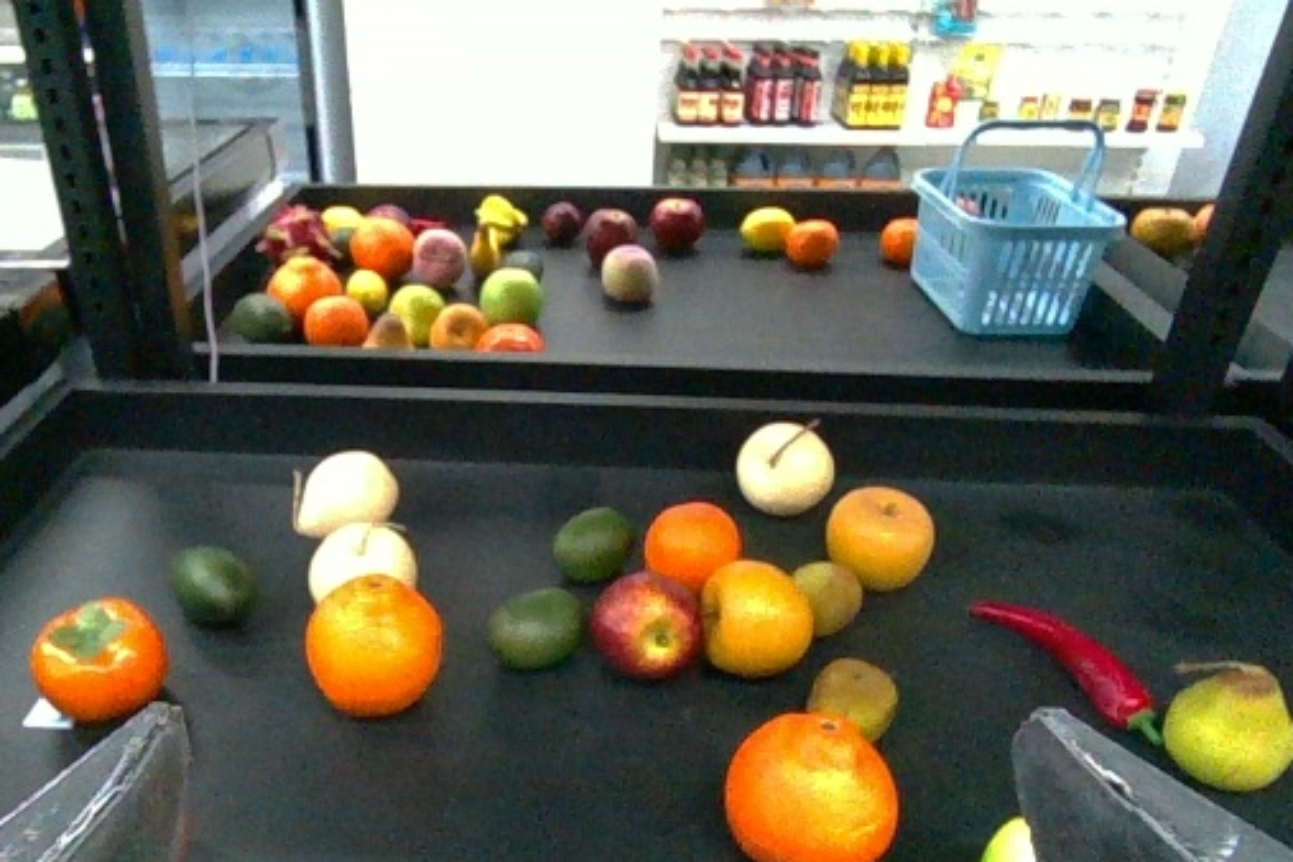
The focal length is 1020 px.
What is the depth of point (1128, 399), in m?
1.098
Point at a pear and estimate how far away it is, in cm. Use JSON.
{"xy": [1227, 728], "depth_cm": 65.8}
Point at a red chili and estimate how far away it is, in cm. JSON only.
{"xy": [1125, 702], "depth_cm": 72.0}
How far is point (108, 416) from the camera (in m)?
1.084
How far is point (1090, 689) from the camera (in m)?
0.747
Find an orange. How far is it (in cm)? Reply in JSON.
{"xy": [812, 809], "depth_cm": 58.0}
